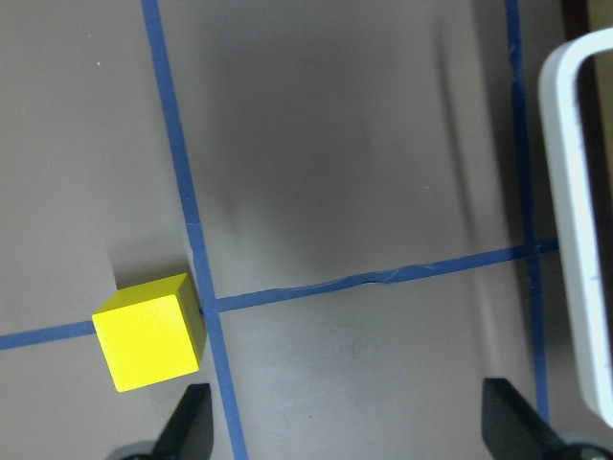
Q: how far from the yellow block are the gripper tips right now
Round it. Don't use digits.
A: fourteen centimetres
